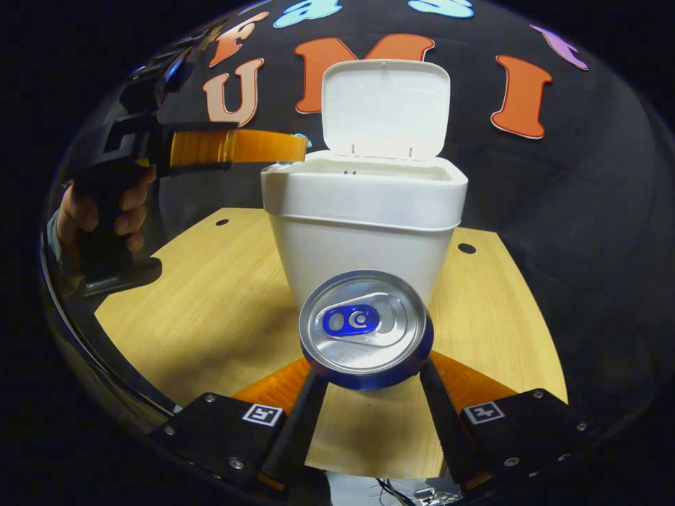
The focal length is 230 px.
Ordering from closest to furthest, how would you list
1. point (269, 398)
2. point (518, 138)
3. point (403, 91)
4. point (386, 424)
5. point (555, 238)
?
point (269, 398) → point (386, 424) → point (403, 91) → point (518, 138) → point (555, 238)

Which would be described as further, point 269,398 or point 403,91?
point 403,91

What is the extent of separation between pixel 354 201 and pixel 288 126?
53.7 cm

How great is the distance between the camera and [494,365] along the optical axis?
229 millimetres

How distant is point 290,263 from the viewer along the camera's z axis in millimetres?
246

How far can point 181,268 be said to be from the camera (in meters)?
0.49

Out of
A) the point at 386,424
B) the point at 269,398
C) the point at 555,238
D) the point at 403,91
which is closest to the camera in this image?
the point at 269,398

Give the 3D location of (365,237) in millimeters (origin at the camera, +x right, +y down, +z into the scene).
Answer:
(23, -14, 184)

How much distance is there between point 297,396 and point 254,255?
1.576 ft

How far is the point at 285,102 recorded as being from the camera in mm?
475

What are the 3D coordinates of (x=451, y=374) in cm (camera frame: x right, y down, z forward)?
(6.0, 7.7, 9.5)

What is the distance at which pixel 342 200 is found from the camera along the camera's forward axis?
17.0cm

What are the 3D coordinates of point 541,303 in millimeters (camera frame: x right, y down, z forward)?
(687, 194, 510)

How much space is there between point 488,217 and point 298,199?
0.60 m

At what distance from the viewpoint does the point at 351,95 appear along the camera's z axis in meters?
0.26

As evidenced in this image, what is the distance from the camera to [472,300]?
1.164ft

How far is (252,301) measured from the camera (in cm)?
39.0

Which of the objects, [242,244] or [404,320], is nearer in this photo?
[404,320]

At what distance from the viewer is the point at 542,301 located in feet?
1.66

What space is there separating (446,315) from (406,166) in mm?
279

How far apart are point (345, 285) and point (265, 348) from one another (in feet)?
0.86

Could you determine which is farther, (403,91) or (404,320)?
(403,91)

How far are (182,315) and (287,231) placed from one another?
13.35 inches
